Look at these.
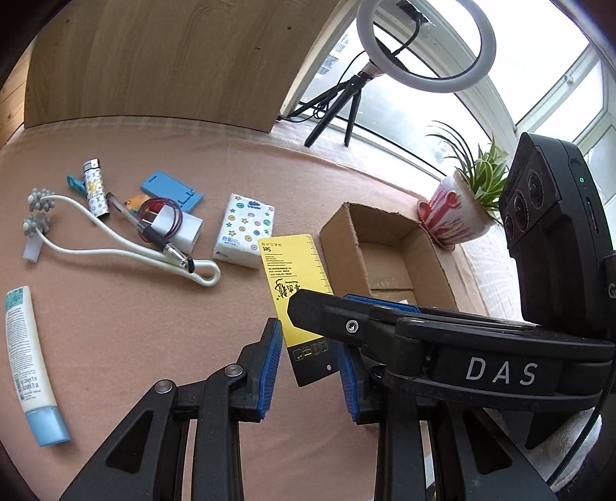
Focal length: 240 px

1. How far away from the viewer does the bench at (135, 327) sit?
~16.3 centimetres
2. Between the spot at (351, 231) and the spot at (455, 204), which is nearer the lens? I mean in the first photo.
The spot at (351, 231)
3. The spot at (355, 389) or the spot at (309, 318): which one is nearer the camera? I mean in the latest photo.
The spot at (355, 389)
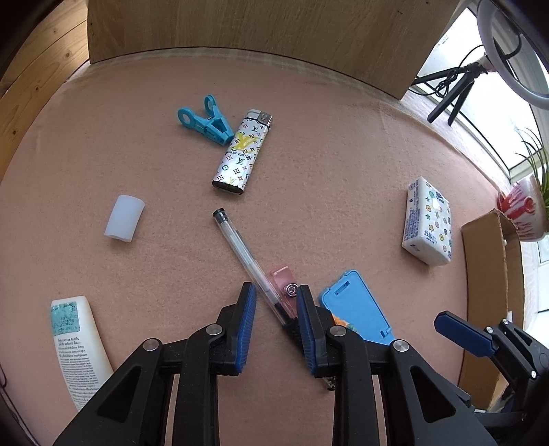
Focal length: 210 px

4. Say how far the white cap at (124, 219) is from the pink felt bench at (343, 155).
~19.2 centimetres
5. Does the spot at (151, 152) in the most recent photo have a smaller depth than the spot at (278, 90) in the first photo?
Yes
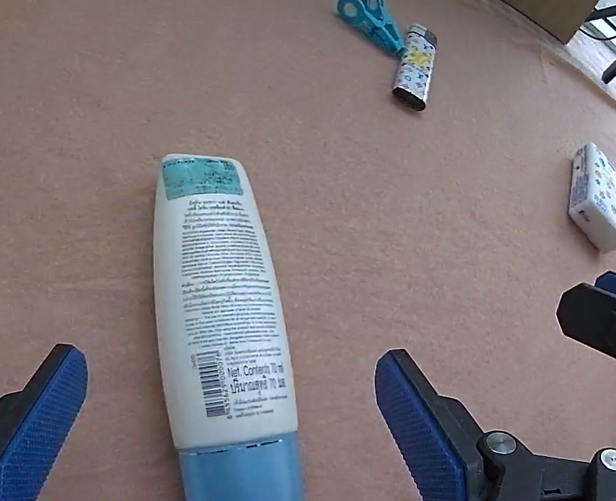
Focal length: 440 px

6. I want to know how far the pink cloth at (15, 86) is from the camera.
~17.6 centimetres
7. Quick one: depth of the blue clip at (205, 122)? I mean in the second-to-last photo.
~14.6 centimetres
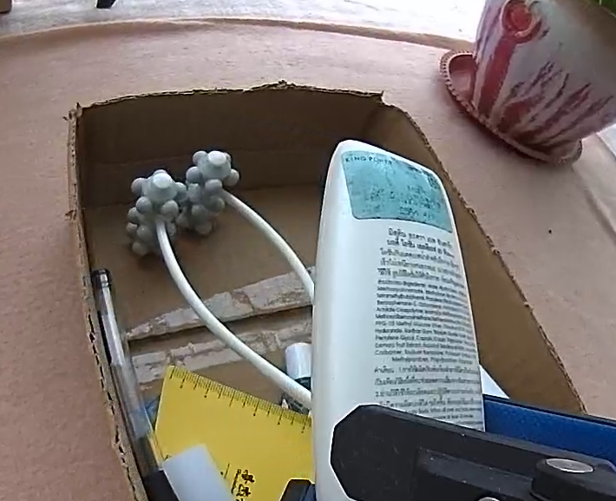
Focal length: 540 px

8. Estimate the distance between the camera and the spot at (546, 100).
~38.1 centimetres
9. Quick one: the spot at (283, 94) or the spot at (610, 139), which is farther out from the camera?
The spot at (610, 139)
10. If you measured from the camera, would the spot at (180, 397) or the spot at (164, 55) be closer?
The spot at (180, 397)
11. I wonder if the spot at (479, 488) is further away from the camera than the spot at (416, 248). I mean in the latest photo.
No
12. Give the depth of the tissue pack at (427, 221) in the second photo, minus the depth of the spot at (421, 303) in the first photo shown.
-17.9 centimetres
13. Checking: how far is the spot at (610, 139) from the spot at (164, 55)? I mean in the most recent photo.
~46.3 centimetres
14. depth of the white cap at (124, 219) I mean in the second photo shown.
~11.6 centimetres
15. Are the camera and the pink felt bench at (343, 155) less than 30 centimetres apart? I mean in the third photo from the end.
Yes
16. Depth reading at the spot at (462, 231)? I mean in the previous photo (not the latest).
~24.6 centimetres
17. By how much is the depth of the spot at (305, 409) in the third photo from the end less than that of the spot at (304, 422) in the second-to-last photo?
6.2 centimetres
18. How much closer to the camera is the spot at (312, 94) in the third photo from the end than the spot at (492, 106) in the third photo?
9.7 centimetres
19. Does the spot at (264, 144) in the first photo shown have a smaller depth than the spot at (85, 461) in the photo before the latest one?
No
